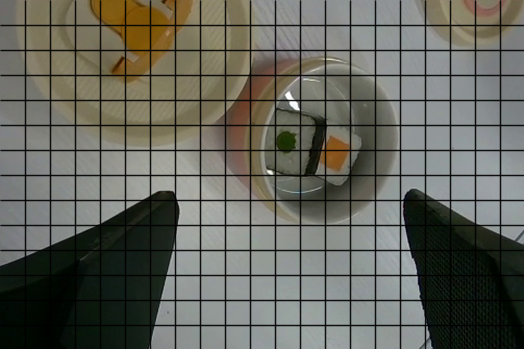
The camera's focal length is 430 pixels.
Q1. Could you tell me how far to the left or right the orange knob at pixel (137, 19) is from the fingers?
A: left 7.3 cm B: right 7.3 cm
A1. A

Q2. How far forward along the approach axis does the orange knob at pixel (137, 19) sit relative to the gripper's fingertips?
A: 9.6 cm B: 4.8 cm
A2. A

